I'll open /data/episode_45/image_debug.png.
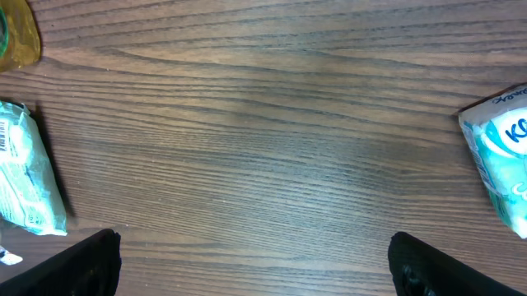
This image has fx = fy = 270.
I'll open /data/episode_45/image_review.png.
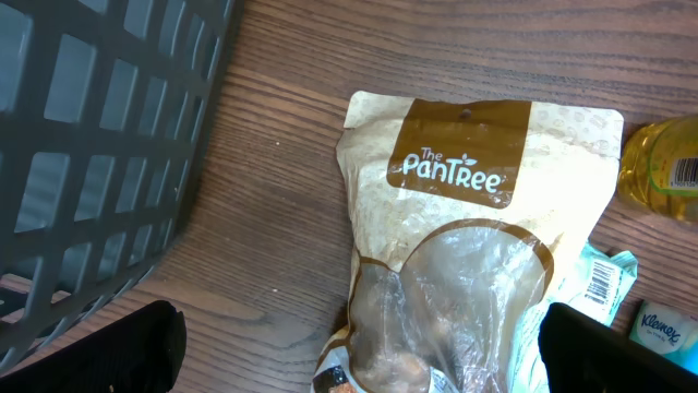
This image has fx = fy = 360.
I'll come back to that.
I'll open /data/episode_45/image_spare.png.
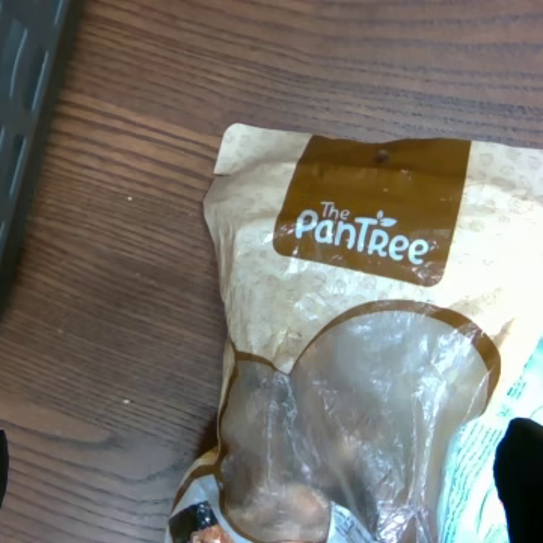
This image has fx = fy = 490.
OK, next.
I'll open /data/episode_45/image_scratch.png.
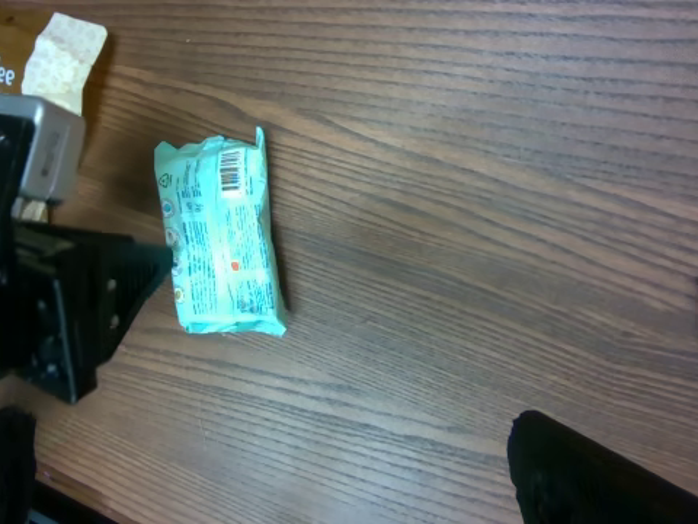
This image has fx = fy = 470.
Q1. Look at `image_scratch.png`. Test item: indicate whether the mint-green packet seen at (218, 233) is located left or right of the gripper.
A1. Left.

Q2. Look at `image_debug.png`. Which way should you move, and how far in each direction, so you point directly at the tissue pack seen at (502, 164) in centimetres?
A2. Right by 12.1 cm, up by 0.8 cm.

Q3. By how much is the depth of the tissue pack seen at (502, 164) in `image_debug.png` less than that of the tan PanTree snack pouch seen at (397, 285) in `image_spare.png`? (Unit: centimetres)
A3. 6.3 cm.

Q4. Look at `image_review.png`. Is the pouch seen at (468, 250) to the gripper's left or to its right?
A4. Right.

